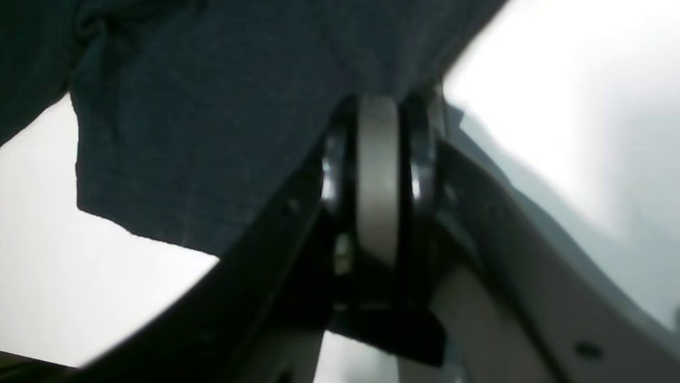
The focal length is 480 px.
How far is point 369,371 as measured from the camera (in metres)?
0.128

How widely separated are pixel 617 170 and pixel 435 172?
37mm

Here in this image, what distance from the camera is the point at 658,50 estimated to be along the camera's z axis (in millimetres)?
84

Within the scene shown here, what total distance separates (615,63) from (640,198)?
0.027m

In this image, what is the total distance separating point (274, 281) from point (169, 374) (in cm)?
1.8

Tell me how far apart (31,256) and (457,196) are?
0.251 meters

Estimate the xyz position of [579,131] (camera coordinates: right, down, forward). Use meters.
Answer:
(0.049, -0.012, 0.094)

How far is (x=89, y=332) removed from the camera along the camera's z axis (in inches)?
8.95

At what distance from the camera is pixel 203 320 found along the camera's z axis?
0.209 ft

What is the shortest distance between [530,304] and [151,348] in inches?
1.84

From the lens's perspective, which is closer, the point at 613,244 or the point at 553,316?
the point at 553,316

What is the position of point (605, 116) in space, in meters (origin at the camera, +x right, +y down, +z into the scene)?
(0.053, -0.015, 0.091)

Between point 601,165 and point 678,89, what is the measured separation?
0.064 ft

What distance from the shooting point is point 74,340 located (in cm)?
23.7

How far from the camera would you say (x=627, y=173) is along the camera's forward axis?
0.291ft

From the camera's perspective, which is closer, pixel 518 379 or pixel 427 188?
pixel 518 379

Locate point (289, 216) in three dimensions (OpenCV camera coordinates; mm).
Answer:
(-8, 4, 84)

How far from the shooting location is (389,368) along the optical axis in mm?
122

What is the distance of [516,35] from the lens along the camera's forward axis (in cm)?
10.0

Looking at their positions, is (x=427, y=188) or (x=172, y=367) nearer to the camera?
(x=172, y=367)

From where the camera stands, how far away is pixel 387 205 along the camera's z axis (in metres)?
0.091
